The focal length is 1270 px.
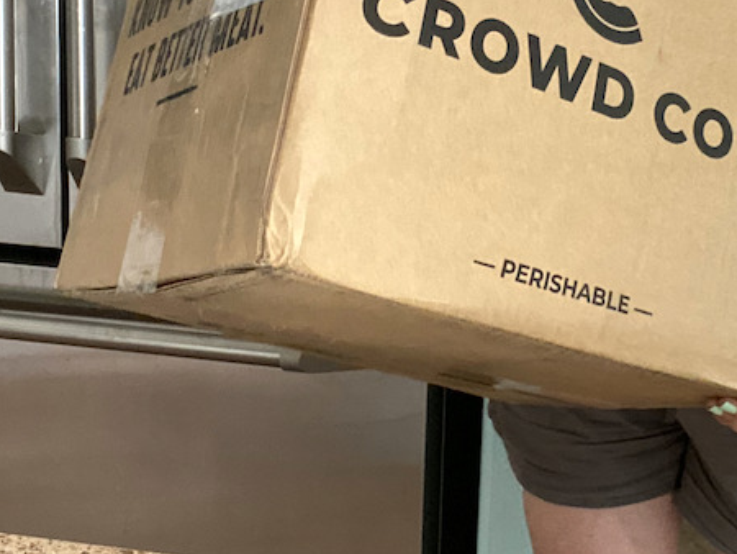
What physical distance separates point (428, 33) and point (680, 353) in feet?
0.72

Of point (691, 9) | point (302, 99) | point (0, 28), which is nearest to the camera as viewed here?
point (302, 99)

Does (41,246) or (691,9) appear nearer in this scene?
(691,9)

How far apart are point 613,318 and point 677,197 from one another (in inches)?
2.8

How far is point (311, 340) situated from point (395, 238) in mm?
169

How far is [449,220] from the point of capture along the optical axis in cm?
56

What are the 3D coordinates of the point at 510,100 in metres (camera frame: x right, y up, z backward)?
(0.07, 0.08, -0.58)

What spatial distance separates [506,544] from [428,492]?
0.41ft

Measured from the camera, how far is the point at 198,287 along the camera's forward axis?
0.59 meters

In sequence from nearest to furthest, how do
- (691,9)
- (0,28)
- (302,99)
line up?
(302,99) → (691,9) → (0,28)

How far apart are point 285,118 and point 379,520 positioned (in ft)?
3.38

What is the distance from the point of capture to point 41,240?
1.49 meters

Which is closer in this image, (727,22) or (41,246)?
(727,22)

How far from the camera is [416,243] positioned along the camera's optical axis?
1.82 ft

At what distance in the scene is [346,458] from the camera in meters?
1.49

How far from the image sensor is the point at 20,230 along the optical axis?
149cm

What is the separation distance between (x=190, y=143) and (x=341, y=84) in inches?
4.4

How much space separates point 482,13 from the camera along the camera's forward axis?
57 centimetres

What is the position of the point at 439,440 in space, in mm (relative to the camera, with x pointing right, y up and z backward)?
(86, -191, -1527)

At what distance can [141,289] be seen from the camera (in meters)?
0.63

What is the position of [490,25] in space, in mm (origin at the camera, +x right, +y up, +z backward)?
(56, 115, -572)

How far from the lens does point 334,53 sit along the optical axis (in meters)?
0.53

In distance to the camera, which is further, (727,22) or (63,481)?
(63,481)
